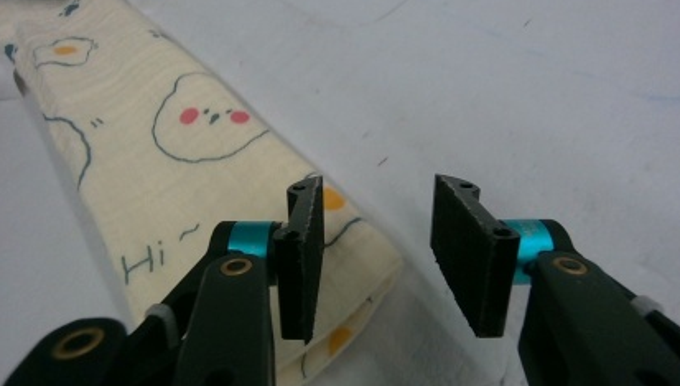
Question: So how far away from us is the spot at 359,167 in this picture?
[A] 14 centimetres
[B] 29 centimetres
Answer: A

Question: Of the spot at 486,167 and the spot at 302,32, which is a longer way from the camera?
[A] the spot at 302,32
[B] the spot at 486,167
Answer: A

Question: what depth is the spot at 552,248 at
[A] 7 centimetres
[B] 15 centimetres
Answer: A

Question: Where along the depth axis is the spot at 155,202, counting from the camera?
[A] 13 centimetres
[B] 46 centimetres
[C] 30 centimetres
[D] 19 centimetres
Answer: A

